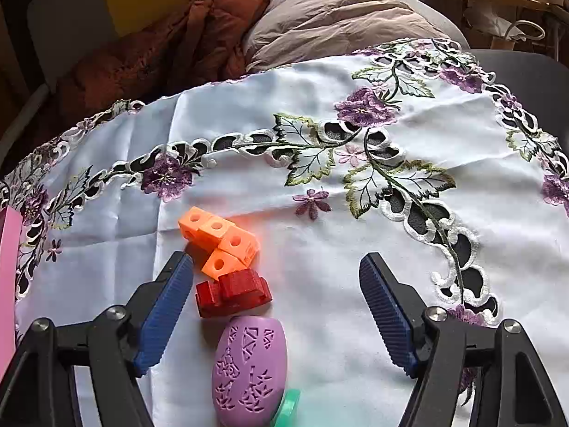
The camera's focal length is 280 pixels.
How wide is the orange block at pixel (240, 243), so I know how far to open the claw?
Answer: 0.026 m
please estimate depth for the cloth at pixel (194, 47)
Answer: 0.513 m
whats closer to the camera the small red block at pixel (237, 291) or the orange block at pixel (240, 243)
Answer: the small red block
